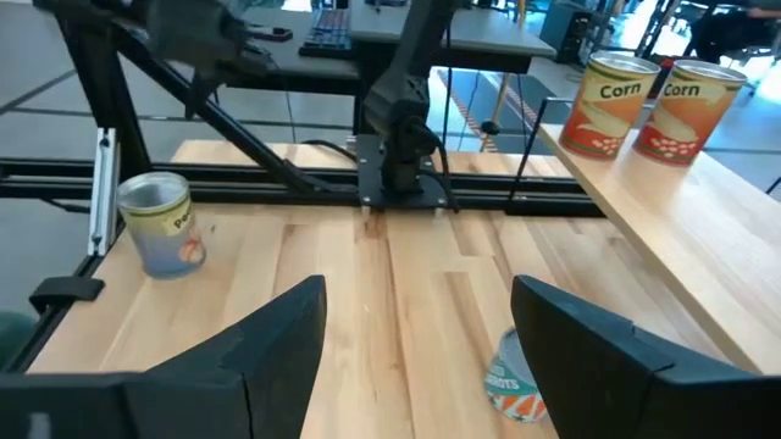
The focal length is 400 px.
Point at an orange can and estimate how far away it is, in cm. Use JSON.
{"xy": [703, 84], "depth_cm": 39.7}
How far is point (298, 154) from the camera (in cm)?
67.6
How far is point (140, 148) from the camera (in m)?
0.507
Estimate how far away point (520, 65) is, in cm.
89.1
